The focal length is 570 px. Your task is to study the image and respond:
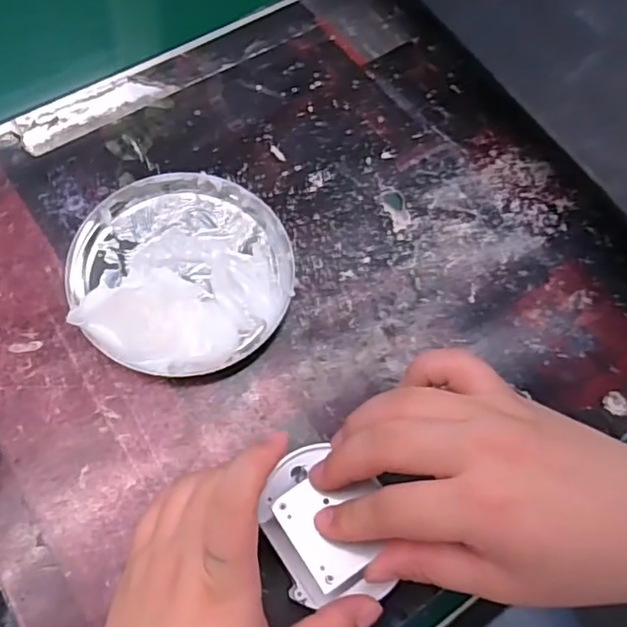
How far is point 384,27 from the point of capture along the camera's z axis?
0.44m

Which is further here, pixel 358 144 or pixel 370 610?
pixel 358 144

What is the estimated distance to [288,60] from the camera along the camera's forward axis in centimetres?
41.6

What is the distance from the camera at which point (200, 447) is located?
297mm

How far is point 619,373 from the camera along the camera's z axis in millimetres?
347

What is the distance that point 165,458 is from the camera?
0.29 meters

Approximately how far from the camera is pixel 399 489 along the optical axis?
0.726 feet

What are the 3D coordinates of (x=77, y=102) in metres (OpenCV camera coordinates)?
(-0.164, -0.146, 0.378)

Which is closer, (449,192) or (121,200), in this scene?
(121,200)

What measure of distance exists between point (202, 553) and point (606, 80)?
37.2cm

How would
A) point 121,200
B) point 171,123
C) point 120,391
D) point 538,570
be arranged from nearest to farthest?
point 538,570
point 120,391
point 121,200
point 171,123

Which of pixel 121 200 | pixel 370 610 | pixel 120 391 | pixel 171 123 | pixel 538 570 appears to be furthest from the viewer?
pixel 171 123

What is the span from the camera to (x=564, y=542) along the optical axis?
20.9 centimetres

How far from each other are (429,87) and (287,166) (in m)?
0.13

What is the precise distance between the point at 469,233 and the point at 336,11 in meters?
0.21

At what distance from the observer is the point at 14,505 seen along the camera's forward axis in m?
0.27

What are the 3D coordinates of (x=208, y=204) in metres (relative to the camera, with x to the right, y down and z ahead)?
(-0.068, -0.069, 0.357)

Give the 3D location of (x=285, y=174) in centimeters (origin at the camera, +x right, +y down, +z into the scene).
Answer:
(-2.0, -9.1, 37.5)

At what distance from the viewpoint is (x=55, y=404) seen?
295 millimetres

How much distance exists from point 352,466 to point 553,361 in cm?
16.5

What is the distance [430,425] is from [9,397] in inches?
8.58

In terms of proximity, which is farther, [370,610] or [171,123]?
[171,123]

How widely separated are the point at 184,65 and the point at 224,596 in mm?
348
